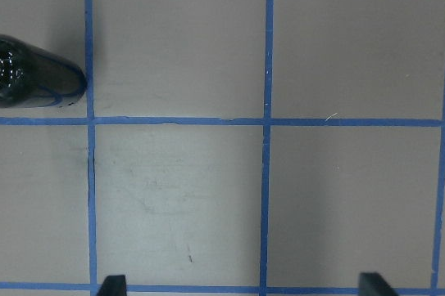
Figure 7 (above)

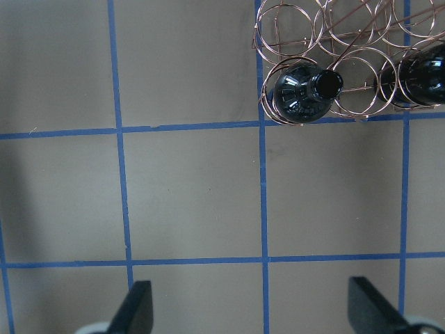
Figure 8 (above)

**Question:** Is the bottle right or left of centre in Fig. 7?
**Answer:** left

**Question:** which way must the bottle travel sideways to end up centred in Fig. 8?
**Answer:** left

